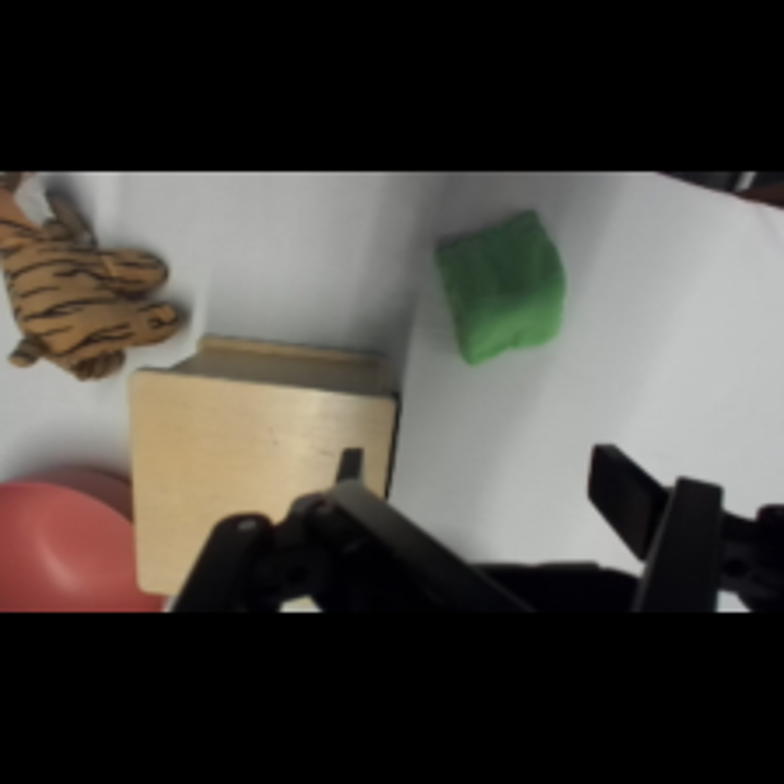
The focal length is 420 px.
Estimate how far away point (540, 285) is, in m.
0.287
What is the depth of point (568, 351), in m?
0.347
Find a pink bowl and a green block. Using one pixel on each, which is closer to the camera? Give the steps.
Pink bowl: at (61, 547), depth: about 37.6 cm
Green block: at (505, 288), depth: about 28.7 cm
Comparison: 28.7 < 37.6
Closer: green block
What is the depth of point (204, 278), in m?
0.321
